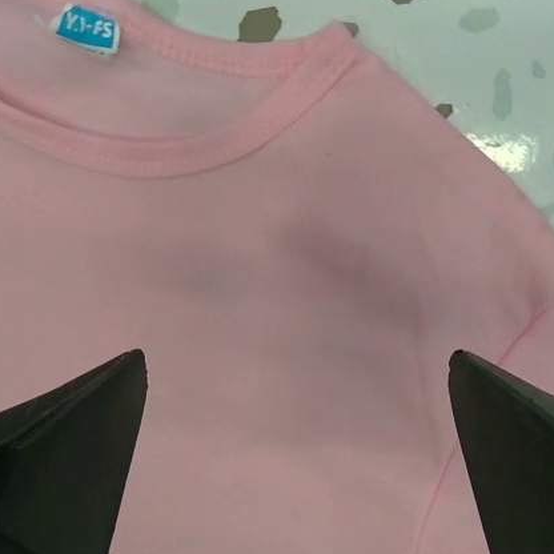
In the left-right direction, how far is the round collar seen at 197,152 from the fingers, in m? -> left by 0.040 m
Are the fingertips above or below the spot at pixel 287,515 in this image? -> above
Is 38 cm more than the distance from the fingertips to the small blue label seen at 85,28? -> yes
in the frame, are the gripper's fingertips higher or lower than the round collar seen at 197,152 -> lower
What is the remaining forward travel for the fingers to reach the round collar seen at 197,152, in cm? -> 9.8 cm
